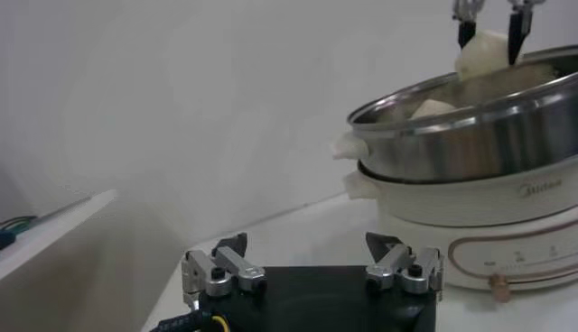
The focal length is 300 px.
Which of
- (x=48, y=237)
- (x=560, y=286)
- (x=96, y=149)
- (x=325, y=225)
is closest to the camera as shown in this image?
(x=560, y=286)

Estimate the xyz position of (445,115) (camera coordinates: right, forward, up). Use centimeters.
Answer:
(14.4, 27.6, 5.0)

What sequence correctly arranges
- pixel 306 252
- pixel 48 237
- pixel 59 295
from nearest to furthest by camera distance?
1. pixel 48 237
2. pixel 306 252
3. pixel 59 295

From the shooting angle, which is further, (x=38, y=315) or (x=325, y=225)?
(x=38, y=315)

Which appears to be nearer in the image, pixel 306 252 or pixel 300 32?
pixel 306 252

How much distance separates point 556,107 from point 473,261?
0.168 meters

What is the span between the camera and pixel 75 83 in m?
0.640

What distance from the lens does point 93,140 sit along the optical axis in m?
0.672

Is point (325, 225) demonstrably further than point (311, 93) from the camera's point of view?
No

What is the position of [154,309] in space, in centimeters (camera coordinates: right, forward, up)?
(-24.9, 53.4, -25.6)

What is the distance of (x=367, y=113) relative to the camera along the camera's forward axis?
47.4cm

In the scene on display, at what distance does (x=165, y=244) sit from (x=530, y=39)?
3.253 ft

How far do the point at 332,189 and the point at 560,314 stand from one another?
0.491m

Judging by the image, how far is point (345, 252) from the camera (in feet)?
1.657

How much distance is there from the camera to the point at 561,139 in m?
0.254

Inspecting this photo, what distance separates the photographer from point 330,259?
1.636ft

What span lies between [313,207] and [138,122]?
0.449 m

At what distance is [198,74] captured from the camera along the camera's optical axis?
652mm

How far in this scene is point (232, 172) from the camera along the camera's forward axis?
712 millimetres

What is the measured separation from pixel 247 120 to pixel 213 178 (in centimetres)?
16.1

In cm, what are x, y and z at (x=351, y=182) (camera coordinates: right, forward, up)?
(8.5, 42.4, -2.0)

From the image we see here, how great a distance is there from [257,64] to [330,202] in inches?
14.05

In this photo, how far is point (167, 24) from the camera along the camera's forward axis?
62.4 centimetres
